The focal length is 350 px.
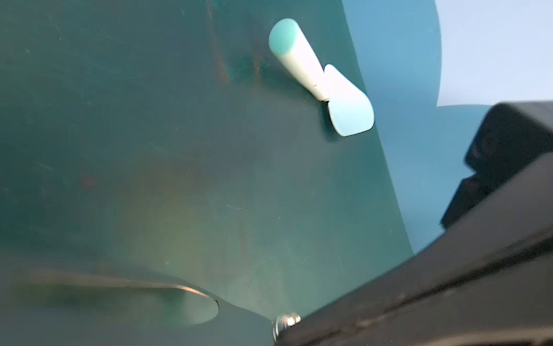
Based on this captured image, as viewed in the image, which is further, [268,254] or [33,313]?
[268,254]

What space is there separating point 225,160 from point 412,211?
0.450 meters

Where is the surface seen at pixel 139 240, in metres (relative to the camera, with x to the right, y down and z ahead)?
(-0.064, 0.030, 0.157)

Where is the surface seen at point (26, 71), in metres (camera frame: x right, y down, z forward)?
(-0.097, -0.035, 0.141)

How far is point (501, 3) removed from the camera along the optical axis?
50.6 cm

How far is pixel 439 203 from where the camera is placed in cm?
57.3

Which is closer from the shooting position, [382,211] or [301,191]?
[301,191]

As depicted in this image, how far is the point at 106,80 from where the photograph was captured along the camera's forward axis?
0.559ft

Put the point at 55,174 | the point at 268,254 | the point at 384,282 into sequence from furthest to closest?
the point at 268,254 → the point at 55,174 → the point at 384,282

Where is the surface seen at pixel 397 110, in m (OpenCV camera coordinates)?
(0.181, -0.079, 0.573)

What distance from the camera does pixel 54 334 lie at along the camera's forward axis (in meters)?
0.115

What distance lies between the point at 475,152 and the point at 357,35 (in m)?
0.484

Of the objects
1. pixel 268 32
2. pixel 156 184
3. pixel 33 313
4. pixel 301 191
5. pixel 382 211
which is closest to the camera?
pixel 33 313

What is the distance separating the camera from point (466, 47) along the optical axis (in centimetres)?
52.8

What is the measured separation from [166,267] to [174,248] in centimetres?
1.1

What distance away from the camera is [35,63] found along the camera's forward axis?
5.69 inches

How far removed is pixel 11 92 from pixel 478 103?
1.812 ft

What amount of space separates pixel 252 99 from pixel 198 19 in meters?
0.059

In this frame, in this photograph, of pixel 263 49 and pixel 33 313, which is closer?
pixel 33 313

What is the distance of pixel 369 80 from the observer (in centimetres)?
58.0

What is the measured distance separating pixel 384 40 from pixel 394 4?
40 millimetres

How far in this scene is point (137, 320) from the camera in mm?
143

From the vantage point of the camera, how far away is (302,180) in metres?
0.305
